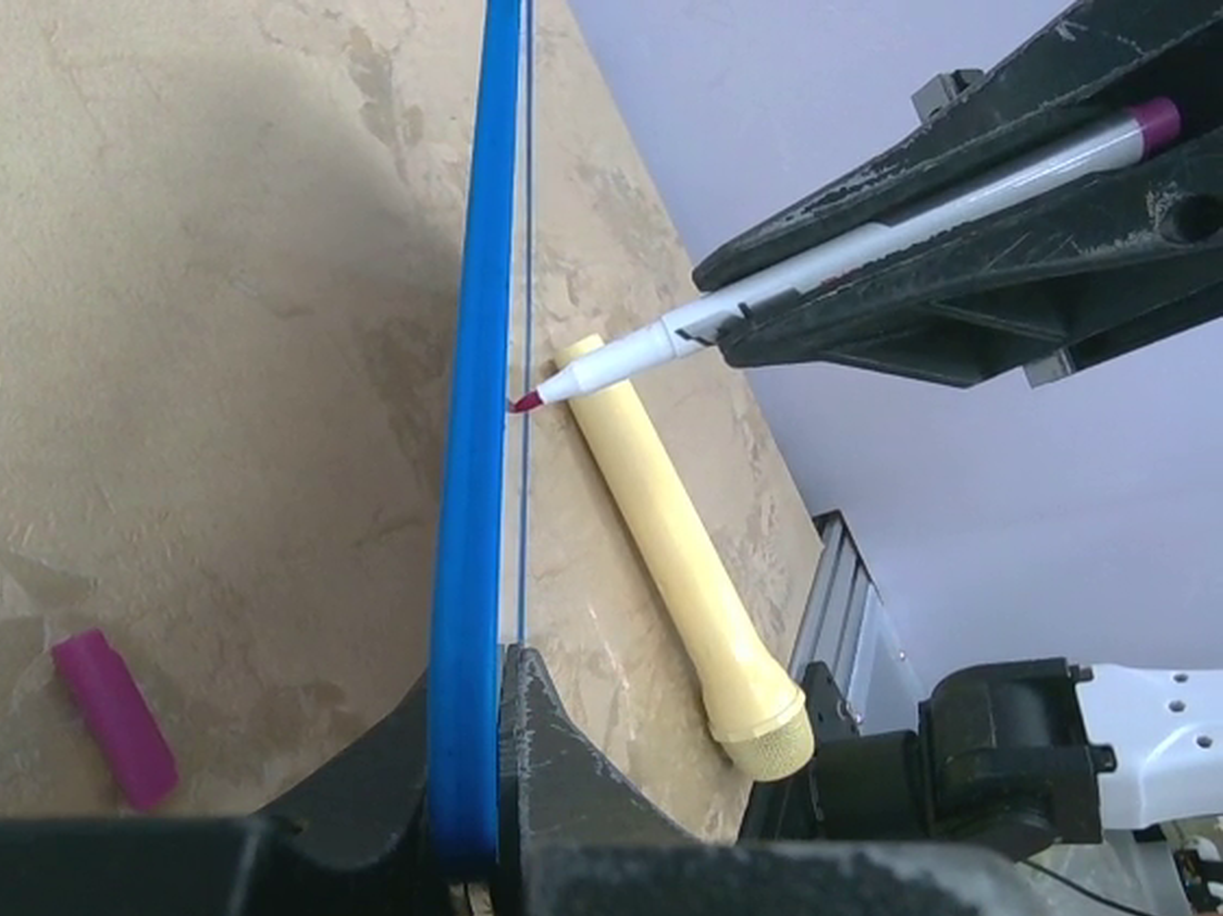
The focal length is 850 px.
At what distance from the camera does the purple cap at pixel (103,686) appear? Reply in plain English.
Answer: Somewhere near 18.9cm.
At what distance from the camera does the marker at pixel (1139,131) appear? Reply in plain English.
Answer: Somewhere near 14.9cm.
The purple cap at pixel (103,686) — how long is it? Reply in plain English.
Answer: I make the purple cap at pixel (103,686) about 4.2cm.
